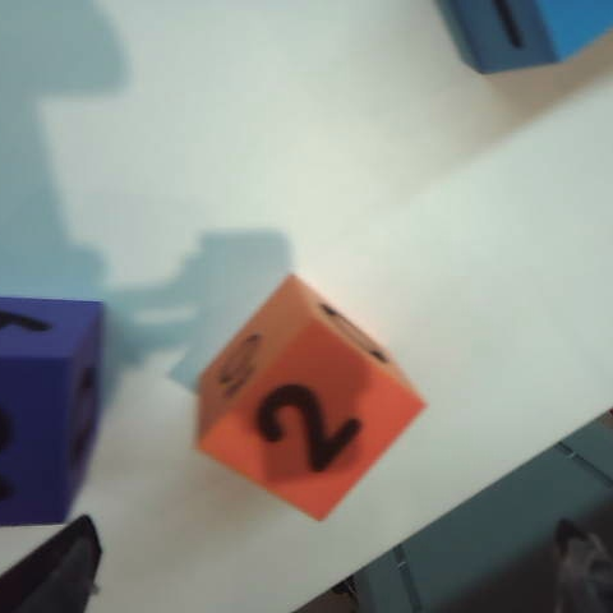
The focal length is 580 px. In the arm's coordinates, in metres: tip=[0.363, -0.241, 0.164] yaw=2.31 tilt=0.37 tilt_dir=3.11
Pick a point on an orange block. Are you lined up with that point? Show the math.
Orange block: pixel (308, 400)
Going straight down, the gripper lands at: (278, 374)
Error right in the image ≈ 0.008 m
Error up in the image ≈ -0.009 m
Image right, in the arm's axes = (cos(yaw), sin(yaw)) = (cos(2.31), sin(2.31)) = (-0.674, 0.739)
Image up, in the arm's axes = (-sin(yaw), cos(yaw)) = (-0.739, -0.674)
Move = error right × image right + error up × image up = 0.008 × (-0.674, 0.739) + (-0.009) × (-0.739, -0.674) = (0.001, 0.012) m
Goal = tip + move = (0.363, -0.241) + (0.001, 0.012) = (0.364, -0.229) m
Length of the move = √(0.001² + 0.012²) = 0.012 m
Lined up (within 0.02 m)? 0.012 < 0.02, so yes
